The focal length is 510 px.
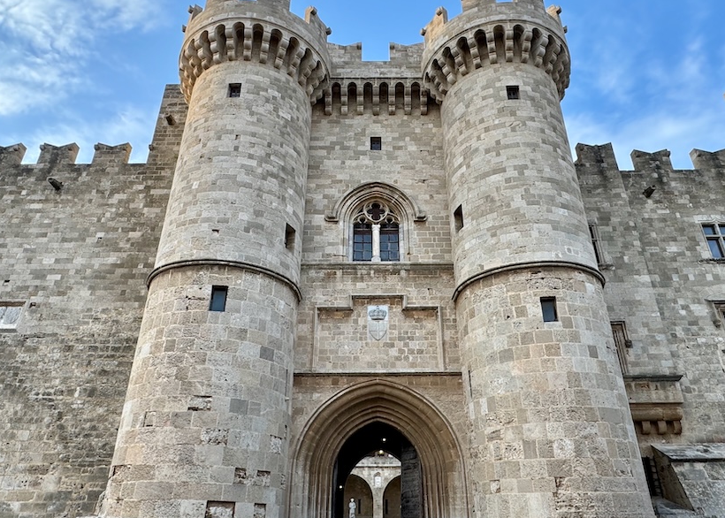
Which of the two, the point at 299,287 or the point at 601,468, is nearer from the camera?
the point at 601,468

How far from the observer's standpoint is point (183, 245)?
10222mm

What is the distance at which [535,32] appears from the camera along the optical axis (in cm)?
1278

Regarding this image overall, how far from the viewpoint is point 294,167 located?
1221cm

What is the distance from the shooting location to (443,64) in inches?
529

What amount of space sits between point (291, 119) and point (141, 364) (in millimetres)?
6763

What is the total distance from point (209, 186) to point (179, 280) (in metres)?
2.31

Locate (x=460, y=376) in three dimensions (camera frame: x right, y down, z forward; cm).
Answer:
(199, 239, 1034)

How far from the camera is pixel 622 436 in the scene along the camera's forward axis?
819 centimetres

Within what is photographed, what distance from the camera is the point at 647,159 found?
15053 millimetres

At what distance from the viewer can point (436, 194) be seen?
1298 centimetres

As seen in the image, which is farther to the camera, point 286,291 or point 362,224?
point 362,224

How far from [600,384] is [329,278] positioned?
5.95 m

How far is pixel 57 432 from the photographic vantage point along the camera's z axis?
36.7 ft

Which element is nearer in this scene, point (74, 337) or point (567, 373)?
point (567, 373)

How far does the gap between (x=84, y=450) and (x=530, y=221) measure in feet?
34.6

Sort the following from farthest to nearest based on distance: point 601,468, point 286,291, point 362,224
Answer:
point 362,224
point 286,291
point 601,468

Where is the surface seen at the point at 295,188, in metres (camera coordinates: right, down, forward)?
(-1.55, -1.63, 11.99)

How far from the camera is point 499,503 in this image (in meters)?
8.14

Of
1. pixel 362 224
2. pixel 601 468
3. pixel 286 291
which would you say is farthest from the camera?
pixel 362 224

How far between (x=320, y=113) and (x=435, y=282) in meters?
6.19

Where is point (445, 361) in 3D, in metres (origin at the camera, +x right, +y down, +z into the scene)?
(1.72, 2.12, 10.55)

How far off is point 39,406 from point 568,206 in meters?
12.4
